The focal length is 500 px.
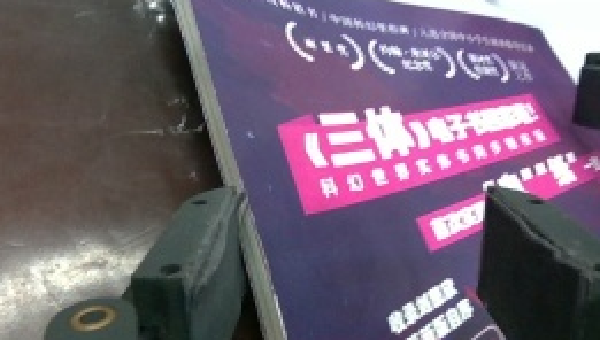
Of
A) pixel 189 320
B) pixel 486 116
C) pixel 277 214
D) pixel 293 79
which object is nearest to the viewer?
pixel 189 320

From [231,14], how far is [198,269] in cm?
8.9

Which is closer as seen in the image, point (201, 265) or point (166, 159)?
point (201, 265)

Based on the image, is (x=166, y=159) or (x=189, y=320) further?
(x=166, y=159)

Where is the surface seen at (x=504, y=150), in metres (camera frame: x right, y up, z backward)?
(0.072, 0.007, -0.172)

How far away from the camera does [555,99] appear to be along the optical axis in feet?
0.684

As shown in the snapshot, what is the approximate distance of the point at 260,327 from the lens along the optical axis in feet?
0.368

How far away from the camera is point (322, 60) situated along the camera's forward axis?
15.1 centimetres

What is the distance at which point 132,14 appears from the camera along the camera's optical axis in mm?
145

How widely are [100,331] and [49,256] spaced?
47mm

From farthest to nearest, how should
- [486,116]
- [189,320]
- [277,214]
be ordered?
[486,116]
[277,214]
[189,320]

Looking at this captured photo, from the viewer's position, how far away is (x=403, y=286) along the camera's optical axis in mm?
121

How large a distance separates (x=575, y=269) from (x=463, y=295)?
63mm

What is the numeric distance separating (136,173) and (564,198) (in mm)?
143

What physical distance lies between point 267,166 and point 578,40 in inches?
10.08

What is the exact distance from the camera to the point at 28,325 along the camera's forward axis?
94 mm

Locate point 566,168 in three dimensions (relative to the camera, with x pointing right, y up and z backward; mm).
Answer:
(101, 0, -184)

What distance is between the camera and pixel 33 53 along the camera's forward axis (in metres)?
0.125

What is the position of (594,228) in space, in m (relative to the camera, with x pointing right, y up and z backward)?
(0.104, -0.021, -0.171)

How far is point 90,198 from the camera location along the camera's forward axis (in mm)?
112

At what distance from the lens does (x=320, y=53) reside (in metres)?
0.151

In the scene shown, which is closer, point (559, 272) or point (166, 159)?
point (559, 272)
